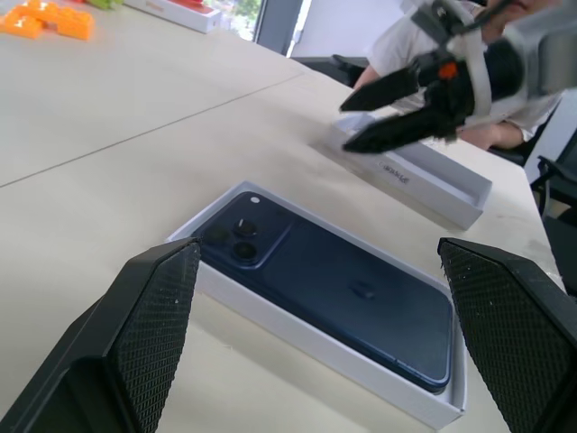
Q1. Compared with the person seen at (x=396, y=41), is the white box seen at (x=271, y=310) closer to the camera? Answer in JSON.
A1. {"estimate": true}

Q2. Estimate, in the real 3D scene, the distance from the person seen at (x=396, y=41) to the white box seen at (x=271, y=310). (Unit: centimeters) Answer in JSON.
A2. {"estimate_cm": 92.6}

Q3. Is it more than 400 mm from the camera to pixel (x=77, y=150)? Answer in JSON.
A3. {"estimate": false}

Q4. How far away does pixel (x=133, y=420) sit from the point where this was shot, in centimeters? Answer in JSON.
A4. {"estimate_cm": 6.3}

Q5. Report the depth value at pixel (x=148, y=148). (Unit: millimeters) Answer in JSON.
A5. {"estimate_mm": 271}

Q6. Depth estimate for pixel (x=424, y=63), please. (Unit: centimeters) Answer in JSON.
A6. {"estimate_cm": 27.9}

